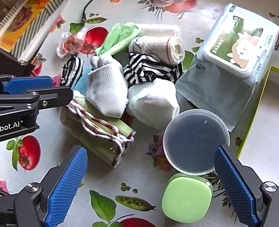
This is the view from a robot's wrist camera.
1. Looking at this photo, is the small green box @ (186, 198) farther from the camera than point (9, 39)?
[A] Yes [B] No
B
2. Need depth of point (176, 42) from the camera.
[A] 251 mm [B] 637 mm [C] 400 mm [D] 158 mm
A
3. From this vantage point, how far off is point (155, 211)?
[A] 156 mm [B] 360 mm [C] 237 mm
C
4. Which of point (203, 121) and point (91, 92) is at the front, depth-wise?
[A] point (203, 121) [B] point (91, 92)
A
5. need distance point (155, 211) to the small green box @ (186, 198)
[A] 80 mm [B] 47 mm
A
6. Can you measure point (91, 92) to point (176, 42)?
[A] 137 mm [B] 58 mm [C] 89 mm
A
